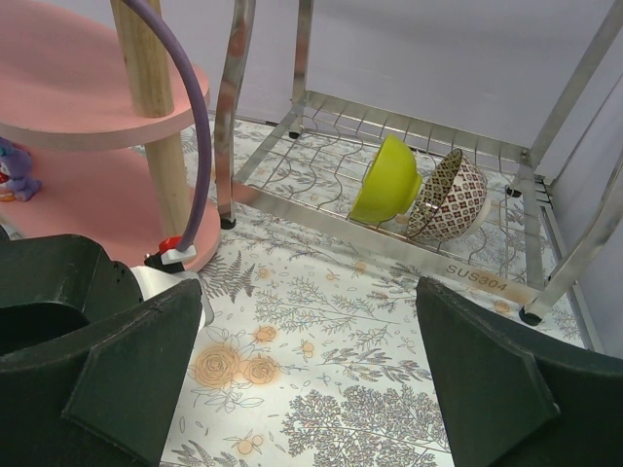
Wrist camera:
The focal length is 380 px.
<question>Does the spot at 381,233 appear deeper in the image than the spot at 224,449? (Y/N)</question>
<answer>Y.</answer>
<question>Please compare the spot at 426,70 and the spot at 220,146 and say which is nearer to the camera. Tell me briefly.</question>
<answer>The spot at 220,146, I think.</answer>
<question>Tell me how far into the scene the spot at 432,131 sits, measured from the camera. Answer in centimeters. Tell me briefly.</question>
<answer>It's 60.9 cm away.</answer>
<question>Which is the closer of the two, the spot at 336,159 or the spot at 332,375? Tell me briefly.</question>
<answer>The spot at 332,375, it seems.</answer>
<question>Straight-line distance, the spot at 336,159 to the spot at 332,375 in centimeters? Tell me briefly.</question>
<answer>About 38.6 cm.</answer>
<question>Compute the norm of the vector from the spot at 432,131 to the spot at 224,449. Answer in centimeters. Tell me briefly.</question>
<answer>Roughly 52.7 cm.</answer>
